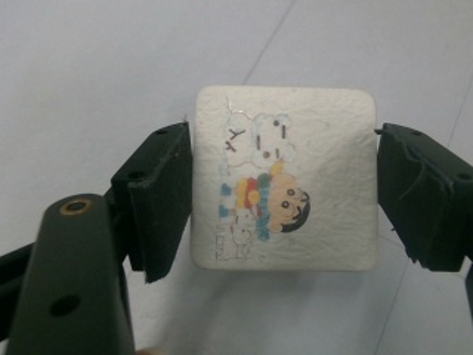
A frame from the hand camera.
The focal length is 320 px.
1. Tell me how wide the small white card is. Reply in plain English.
I'd estimate 5.2 centimetres.
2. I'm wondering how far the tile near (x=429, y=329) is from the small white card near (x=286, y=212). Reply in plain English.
That's roughly 7.6 centimetres.
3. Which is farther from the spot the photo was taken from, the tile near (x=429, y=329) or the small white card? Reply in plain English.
I'd go with the tile.
